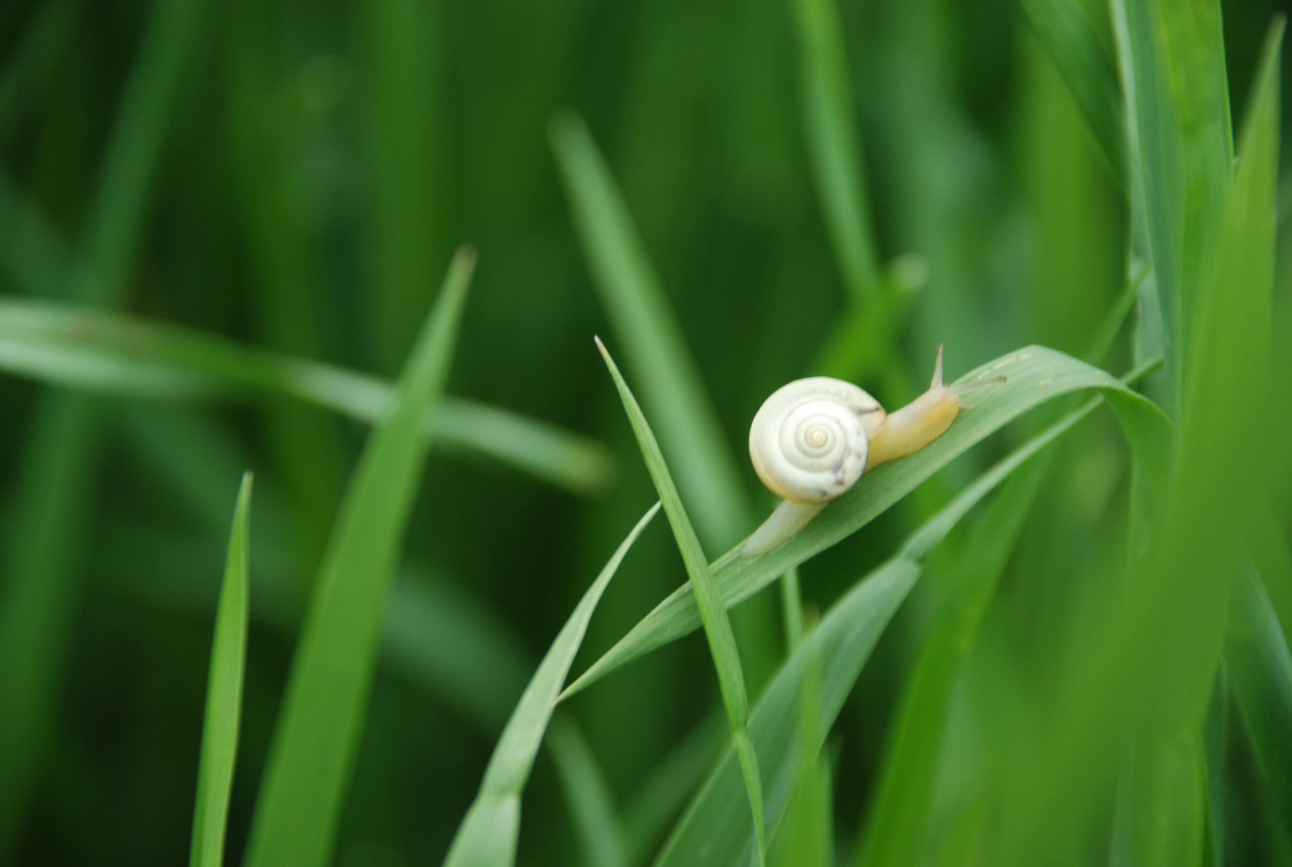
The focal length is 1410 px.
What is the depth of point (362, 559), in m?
0.135
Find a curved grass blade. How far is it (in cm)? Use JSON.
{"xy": [896, 486], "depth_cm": 13.0}
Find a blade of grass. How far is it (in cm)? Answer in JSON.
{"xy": [1186, 533], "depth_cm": 9.4}
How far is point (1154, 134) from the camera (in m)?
0.121
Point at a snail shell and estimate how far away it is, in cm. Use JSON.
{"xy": [813, 438], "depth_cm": 14.2}
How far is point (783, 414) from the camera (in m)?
0.150
